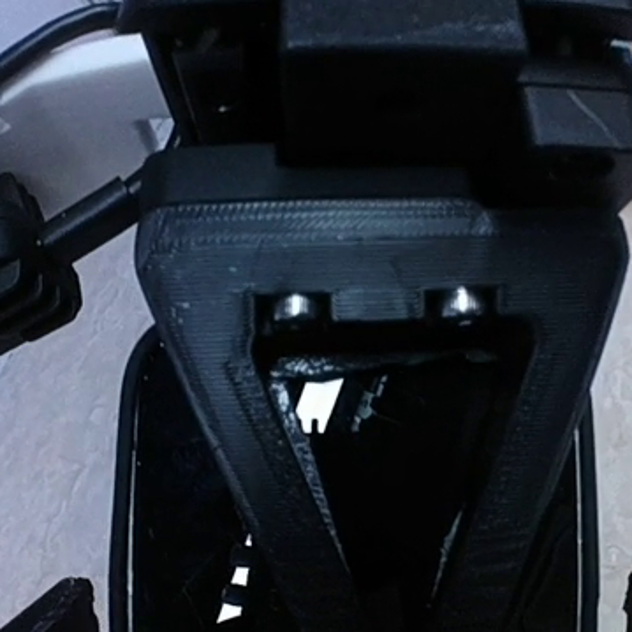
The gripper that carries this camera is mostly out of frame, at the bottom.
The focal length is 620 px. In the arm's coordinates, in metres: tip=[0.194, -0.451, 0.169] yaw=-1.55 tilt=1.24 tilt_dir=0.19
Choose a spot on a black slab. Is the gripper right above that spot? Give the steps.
Black slab: pixel (168, 560)
Going straight down, the gripper lands at: (362, 615)
Error right in the image ≈ -0.019 m
Error up in the image ≈ 0.004 m
Image right, in the arm's axes = (cos(yaw), sin(yaw)) = (cos(-1.55), sin(-1.55)) = (0.021, -1.000)
Image up, in the arm's axes = (-sin(yaw), cos(yaw)) = (1.000, 0.021)
Move = error right · image right + error up · image up = -0.019 · (0.021, -1.000) + 0.004 · (1.000, 0.021) = (0.004, 0.019) m
Goal = tip + move = (0.194, -0.451) + (0.004, 0.019) = (0.198, -0.432) m
Distance to move = √(0.004² + 0.019²) = 0.019 m
Lined up (within 0.02 m)? 0.019 < 0.02, so yes
